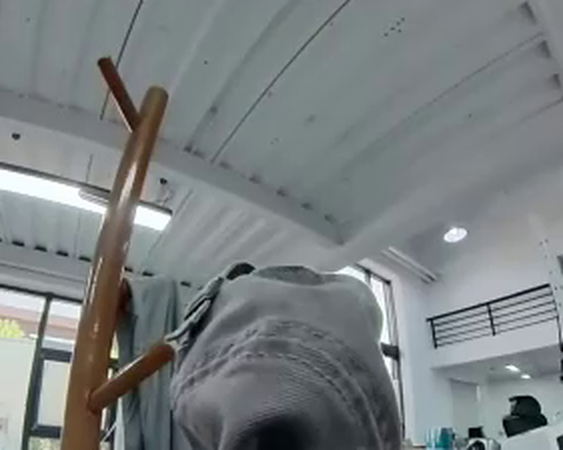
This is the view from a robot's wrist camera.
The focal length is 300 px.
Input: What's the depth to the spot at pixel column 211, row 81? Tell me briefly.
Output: 1.63 meters, roughly.
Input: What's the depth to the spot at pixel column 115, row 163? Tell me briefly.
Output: 1.99 meters, roughly.
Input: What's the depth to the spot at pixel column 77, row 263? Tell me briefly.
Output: 2.89 meters, roughly.
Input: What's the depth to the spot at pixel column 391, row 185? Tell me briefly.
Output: 2.32 meters, roughly.
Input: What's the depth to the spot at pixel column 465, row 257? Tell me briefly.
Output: 7.61 meters, roughly.
